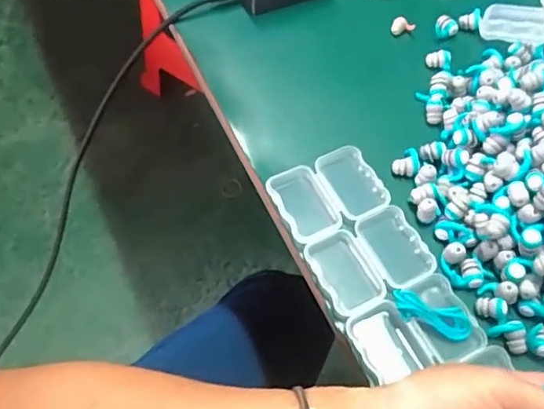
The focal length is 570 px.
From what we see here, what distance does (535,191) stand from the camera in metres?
0.357

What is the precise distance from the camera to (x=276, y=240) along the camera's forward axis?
114.7 cm

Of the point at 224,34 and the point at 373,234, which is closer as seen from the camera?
the point at 373,234

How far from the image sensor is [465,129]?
40.4 cm

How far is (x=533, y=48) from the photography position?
0.459m

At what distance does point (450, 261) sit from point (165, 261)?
86.0 centimetres

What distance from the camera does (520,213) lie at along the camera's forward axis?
1.188 ft

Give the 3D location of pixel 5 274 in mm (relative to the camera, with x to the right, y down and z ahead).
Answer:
(-543, 141, 1166)

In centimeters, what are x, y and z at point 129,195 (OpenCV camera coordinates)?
(-30.8, -2.0, 122.9)

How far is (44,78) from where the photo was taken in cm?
142.6

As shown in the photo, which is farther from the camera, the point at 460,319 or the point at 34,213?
the point at 34,213

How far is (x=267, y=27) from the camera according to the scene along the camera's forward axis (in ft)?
1.597

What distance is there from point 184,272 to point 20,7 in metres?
0.919

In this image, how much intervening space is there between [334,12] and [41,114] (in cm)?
105.6

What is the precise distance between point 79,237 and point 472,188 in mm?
967

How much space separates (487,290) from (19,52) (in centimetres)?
143.9

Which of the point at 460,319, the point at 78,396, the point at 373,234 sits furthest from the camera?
the point at 373,234

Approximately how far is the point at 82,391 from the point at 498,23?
416 mm

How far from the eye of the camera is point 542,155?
0.366m

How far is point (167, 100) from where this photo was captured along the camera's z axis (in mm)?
1324

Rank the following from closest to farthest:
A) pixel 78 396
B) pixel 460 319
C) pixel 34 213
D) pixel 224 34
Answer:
1. pixel 78 396
2. pixel 460 319
3. pixel 224 34
4. pixel 34 213

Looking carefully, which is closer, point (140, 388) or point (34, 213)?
point (140, 388)

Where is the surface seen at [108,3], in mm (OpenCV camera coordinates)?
(-434, -536, 1504)
